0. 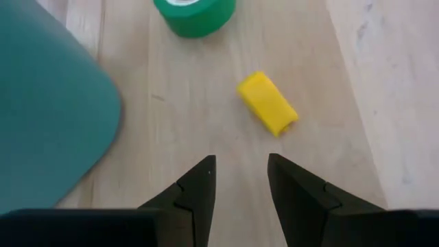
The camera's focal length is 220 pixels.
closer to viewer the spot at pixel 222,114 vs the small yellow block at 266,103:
the small yellow block at 266,103
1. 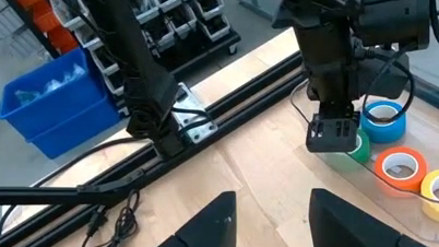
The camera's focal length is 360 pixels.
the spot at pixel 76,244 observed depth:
0.571 meters
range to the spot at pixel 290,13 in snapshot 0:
0.161 meters
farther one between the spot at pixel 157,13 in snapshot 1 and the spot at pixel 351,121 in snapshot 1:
the spot at pixel 157,13 in snapshot 1
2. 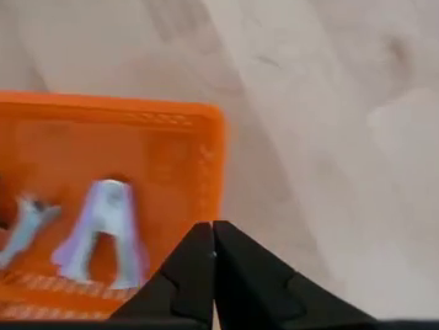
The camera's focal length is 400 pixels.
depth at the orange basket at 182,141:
0.208 meters
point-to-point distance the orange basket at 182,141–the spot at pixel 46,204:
0.085 meters
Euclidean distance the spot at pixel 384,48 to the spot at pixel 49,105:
0.157 meters
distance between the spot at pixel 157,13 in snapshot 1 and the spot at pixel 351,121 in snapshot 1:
1.906 meters
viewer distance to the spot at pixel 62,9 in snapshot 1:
2.056 meters
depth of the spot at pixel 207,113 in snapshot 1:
0.650 meters
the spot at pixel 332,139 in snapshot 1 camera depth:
0.392 meters
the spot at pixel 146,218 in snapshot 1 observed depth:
0.563 meters
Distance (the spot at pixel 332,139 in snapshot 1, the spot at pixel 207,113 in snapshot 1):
0.300 meters
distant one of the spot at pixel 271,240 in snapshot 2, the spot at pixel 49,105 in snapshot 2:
the spot at pixel 271,240 in snapshot 2
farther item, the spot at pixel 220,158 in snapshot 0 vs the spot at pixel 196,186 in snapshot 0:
the spot at pixel 220,158 in snapshot 0
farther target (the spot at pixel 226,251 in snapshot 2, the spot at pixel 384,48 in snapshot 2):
the spot at pixel 384,48 in snapshot 2
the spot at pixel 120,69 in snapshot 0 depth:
0.188 meters
